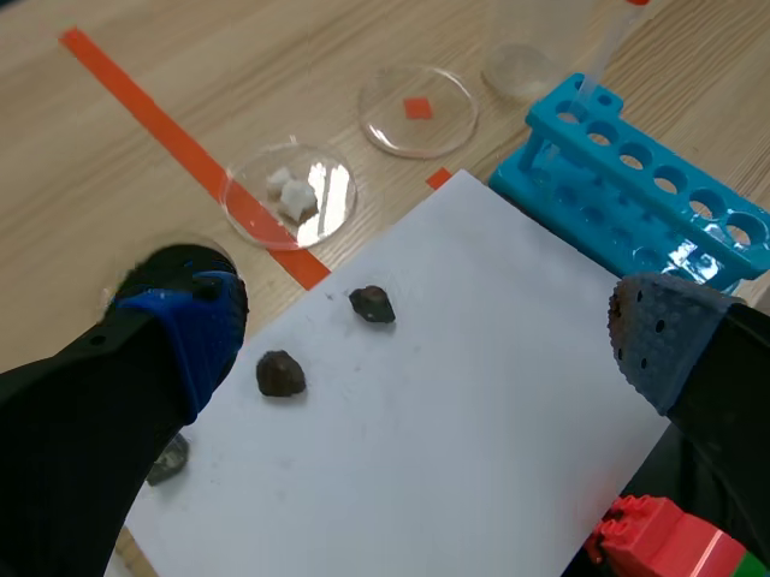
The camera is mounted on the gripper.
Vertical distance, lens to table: 27.0 centimetres.
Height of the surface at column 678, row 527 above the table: 3.8 centimetres.
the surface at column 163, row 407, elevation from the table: 18.1 centimetres.
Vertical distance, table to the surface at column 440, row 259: 0.0 centimetres.
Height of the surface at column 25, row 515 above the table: 20.4 centimetres.
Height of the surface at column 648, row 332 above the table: 18.0 centimetres.
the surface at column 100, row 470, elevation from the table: 19.1 centimetres.
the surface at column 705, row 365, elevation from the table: 19.2 centimetres.
